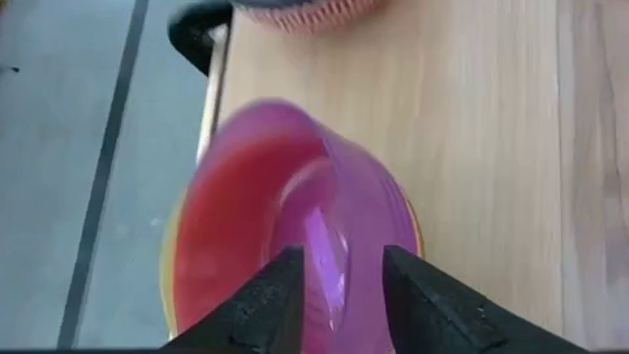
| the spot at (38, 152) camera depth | 1.7 m |
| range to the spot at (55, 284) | 1.5 m |
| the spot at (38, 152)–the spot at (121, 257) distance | 0.7 m |
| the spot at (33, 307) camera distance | 1.5 m |
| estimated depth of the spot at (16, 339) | 1.5 m |
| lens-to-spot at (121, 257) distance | 1.4 m |
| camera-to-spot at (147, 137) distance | 1.5 m |
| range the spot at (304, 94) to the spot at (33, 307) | 1.7 m |
